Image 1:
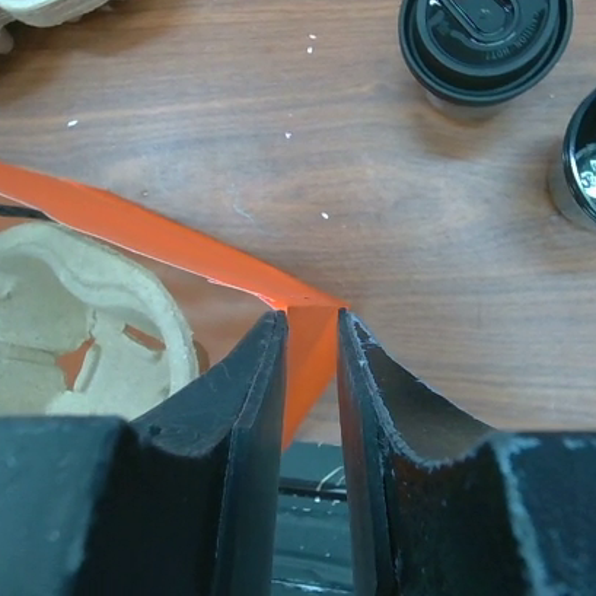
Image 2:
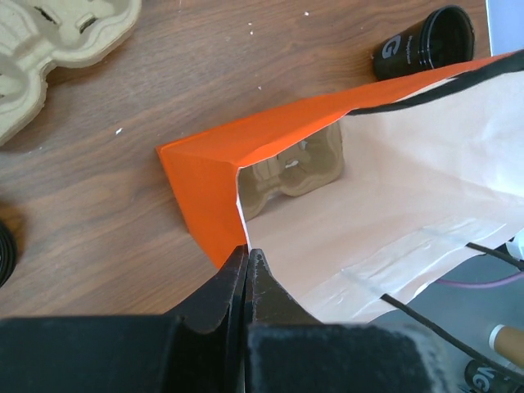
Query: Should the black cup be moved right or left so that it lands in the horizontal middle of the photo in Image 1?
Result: left
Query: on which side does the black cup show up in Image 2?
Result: right
